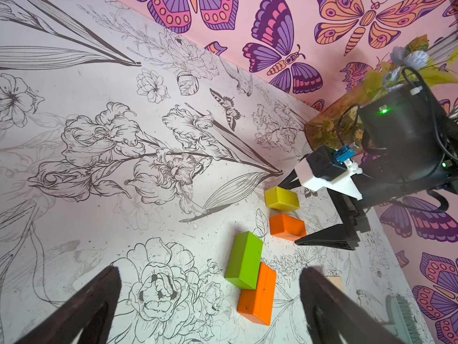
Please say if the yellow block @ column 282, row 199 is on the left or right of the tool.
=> Right.
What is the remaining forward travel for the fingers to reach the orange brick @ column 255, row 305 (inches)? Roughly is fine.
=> 3in.
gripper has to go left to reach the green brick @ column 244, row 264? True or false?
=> False.
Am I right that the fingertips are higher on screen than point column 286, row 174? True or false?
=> False.
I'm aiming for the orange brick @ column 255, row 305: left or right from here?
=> Right.
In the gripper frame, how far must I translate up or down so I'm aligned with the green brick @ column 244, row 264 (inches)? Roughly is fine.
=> Down by 5in.
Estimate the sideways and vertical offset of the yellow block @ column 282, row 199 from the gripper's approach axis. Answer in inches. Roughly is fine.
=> Right by 5in, down by 4in.
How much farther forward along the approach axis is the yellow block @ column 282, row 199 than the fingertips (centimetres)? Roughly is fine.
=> 22cm.
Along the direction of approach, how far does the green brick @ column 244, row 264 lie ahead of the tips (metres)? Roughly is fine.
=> 0.10m.
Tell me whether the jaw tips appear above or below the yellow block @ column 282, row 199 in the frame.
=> Below.
